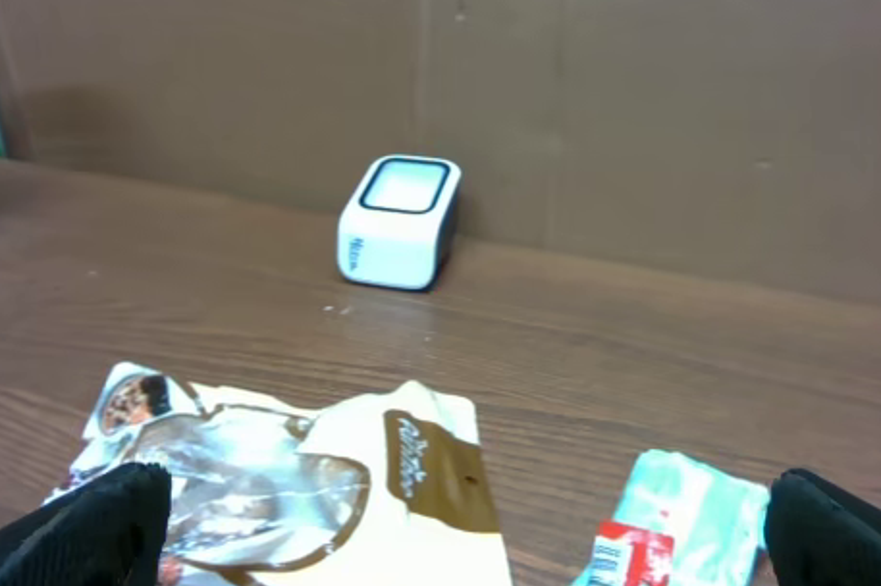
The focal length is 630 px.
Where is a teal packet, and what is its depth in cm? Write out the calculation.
Pixel: (679, 542)
Endpoints: (598, 531), (749, 578)
Size in the image = sqrt((749 - 598)**2 + (578 - 531)**2) = 158 px
Real size ~ 6.6 cm
Distance = focal length * real size / size in the image = 630 * 6.6 / 158 = 26.3 cm
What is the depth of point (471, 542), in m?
0.30
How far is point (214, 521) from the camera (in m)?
0.29
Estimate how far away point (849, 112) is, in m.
0.52
